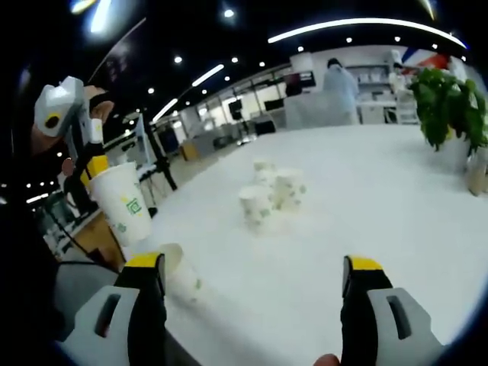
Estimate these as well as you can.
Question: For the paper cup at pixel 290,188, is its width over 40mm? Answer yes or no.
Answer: Yes

